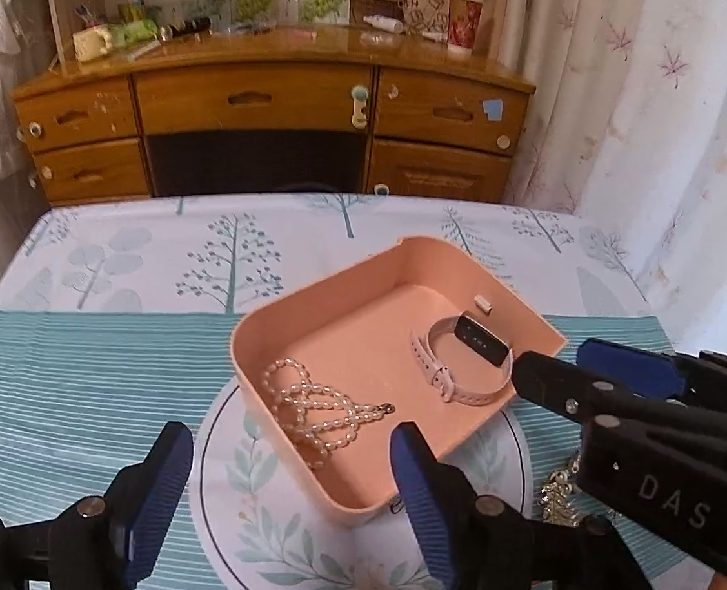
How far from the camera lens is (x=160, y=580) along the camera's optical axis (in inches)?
5.64

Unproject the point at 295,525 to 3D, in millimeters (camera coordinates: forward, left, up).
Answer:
(180, 31, -120)

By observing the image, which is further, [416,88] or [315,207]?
[416,88]

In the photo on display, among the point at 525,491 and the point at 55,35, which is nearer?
the point at 525,491

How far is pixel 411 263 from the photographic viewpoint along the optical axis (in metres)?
0.298

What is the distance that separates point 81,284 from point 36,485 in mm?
179

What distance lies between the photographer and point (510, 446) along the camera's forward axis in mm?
229

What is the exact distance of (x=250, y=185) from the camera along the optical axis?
85.1 centimetres

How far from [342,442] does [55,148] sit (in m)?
0.952

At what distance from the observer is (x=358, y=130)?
2.555ft

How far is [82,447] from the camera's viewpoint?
18.3 centimetres

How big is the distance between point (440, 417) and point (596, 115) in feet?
2.147

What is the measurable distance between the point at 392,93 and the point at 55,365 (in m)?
0.738

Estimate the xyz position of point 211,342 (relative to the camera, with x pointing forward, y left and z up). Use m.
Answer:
(0.255, 0.103, -0.032)

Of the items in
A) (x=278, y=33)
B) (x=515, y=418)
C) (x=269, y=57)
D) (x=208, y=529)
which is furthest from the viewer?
(x=278, y=33)

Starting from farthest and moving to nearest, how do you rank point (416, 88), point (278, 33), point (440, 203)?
point (278, 33) → point (416, 88) → point (440, 203)

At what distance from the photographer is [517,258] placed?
365 millimetres

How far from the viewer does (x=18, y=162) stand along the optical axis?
70.8 centimetres

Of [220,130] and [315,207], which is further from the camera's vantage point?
[220,130]

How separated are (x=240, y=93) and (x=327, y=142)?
20.9 cm

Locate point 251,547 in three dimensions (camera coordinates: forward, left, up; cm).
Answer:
(16.7, 5.2, -13.0)

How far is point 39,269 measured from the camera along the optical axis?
279 millimetres

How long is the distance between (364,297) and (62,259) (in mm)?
280
